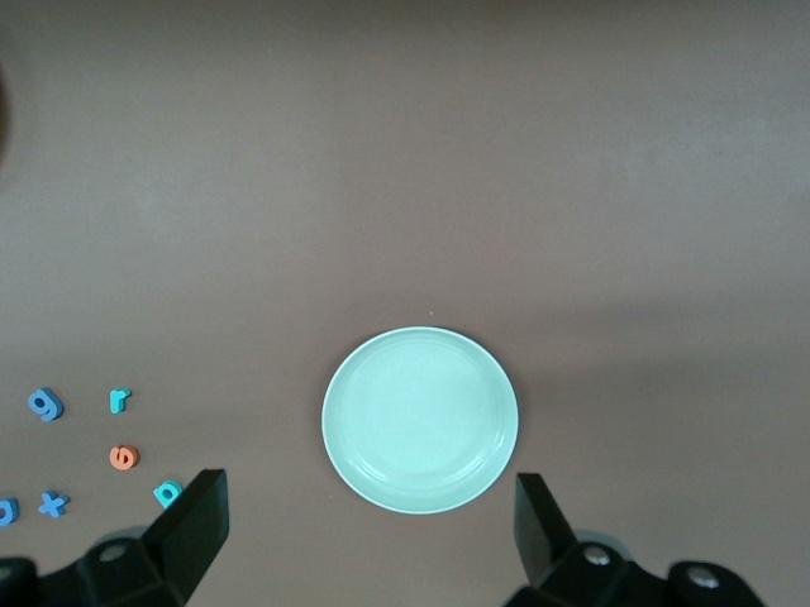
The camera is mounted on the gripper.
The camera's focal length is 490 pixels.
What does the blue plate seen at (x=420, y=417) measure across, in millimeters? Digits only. 197
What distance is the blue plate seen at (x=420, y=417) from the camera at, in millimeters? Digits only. 514
